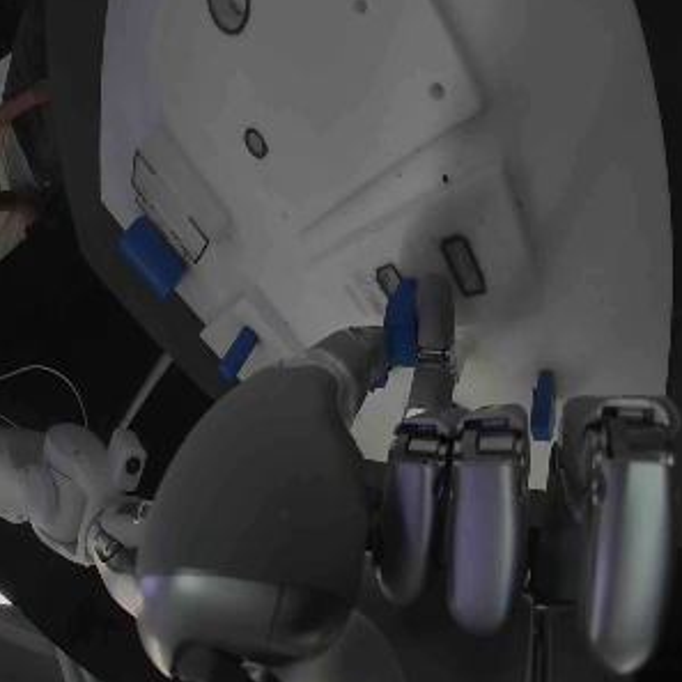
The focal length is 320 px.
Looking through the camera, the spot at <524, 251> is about 9.7 centimetres away.
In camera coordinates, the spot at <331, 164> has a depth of 11.8 centimetres.
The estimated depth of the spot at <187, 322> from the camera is 40.5 centimetres.
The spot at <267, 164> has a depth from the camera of 13.5 centimetres.
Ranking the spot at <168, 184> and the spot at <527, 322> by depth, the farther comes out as the spot at <168, 184>.
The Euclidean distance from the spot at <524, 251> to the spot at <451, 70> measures 5.5 centimetres.
